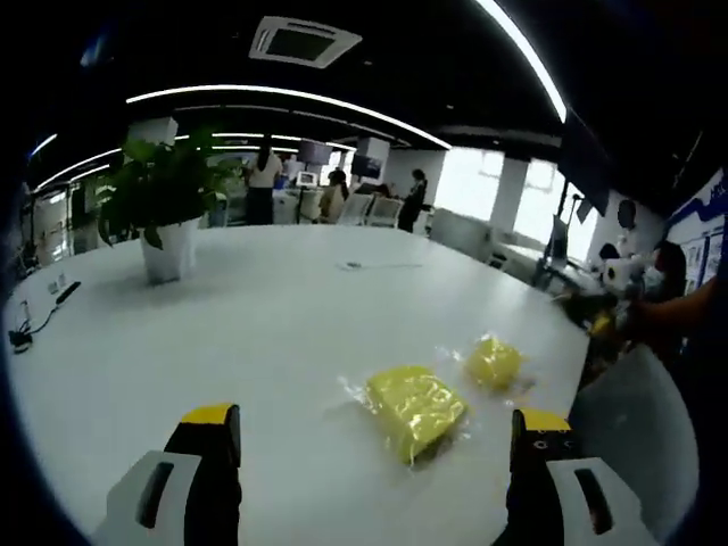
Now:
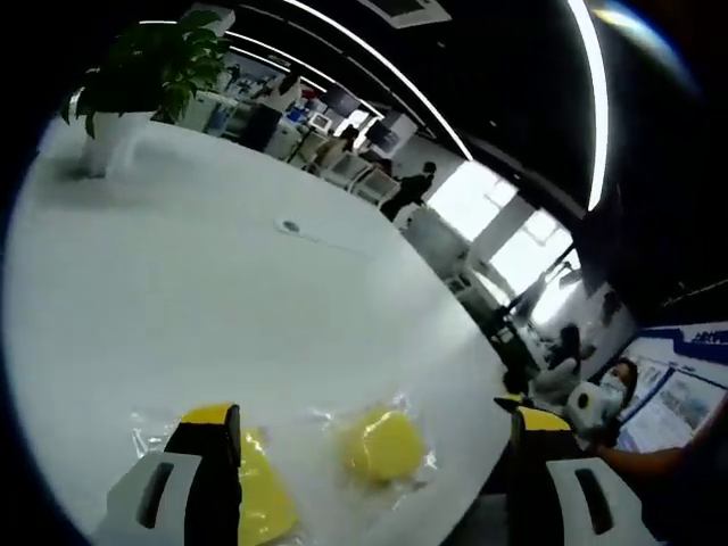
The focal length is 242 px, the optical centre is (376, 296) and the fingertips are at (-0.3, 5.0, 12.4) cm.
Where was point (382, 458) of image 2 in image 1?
[501, 370]
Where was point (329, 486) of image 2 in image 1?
[472, 396]
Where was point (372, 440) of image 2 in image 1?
[492, 359]
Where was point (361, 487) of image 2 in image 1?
[487, 393]
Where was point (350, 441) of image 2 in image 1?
[472, 367]
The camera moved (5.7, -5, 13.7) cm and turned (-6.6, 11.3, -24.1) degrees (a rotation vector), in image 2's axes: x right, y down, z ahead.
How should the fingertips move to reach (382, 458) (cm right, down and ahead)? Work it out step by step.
In image 1: (501, 370)
Lens distortion: too large to triangulate
Depth by eye ≈ 18.5 cm
Right of the camera ≈ 0.6 cm
Down from the camera ≈ 14.8 cm
Offset = (right, down, depth) - fingertips = (0.6, 14.8, 18.5) - (-0.3, 5.0, 12.4) = (0.9, 9.8, 6.1) cm
If I closed now, would that point be between the fingertips? no
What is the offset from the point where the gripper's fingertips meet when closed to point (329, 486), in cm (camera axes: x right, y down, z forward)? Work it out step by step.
In image 1: (472, 396)
Lens distortion: too large to triangulate
Depth by eye ≈ 16.8 cm
Right of the camera ≈ -4.3 cm
Down from the camera ≈ 17.4 cm
Offset = (right, down, depth) - fingertips = (-4.3, 17.4, 16.8) - (-0.3, 5.0, 12.4) = (-4.0, 12.4, 4.4) cm
If I closed now, would that point be between the fingertips? no
